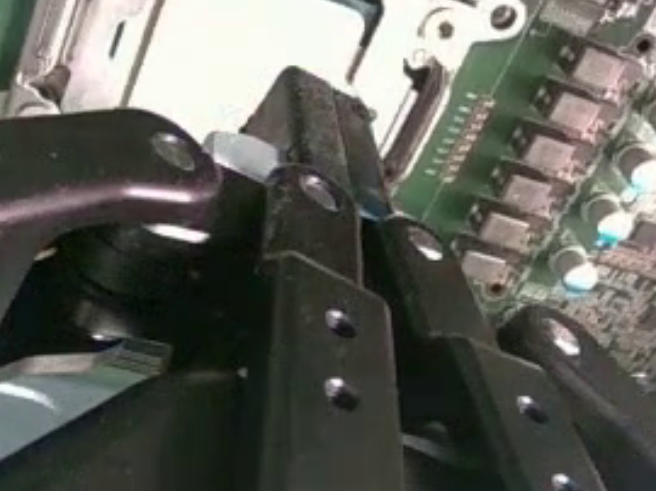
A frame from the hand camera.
Estimate the distance between the camera and the cpu @ (229, 32).

That's 18.5 cm.

Can you tell me which is farther away, the surface at (278, 81) or the surface at (611, 302)?

The surface at (611, 302).

What depth would a depth sensor at the camera report for the surface at (632, 431)?

11.0 cm, roughly.

please estimate depth for the surface at (632, 489)

Its depth is about 10.7 cm.

The cpu @ (229, 32) is how far from the surface at (504, 202)?

Approximately 7.7 cm.

Camera distance of the surface at (151, 61)?

The camera is 18.7 cm from the surface at (151, 61).

Find out if the surface at (594, 71) is farther than 31 cm from the camera

no

Judging from the image, how far is the surface at (151, 61) from the surface at (632, 489)?

Roughly 12.2 cm in a straight line.

